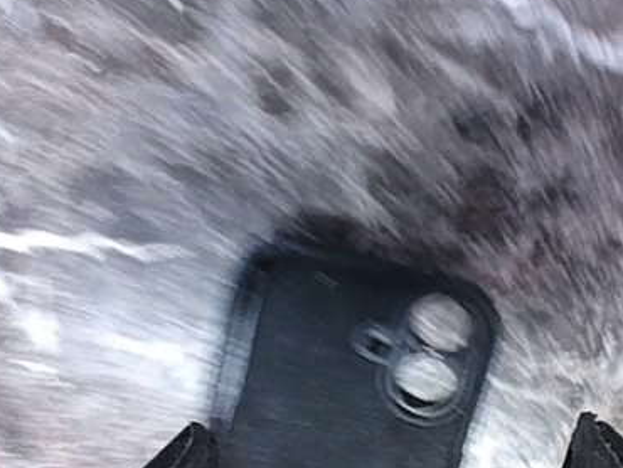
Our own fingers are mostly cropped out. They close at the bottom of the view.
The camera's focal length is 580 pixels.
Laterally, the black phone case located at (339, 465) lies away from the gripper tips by 0.7 inches to the left.
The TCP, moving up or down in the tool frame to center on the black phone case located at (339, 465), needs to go 2.6 inches down.
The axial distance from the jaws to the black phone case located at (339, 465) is 1.7 inches.
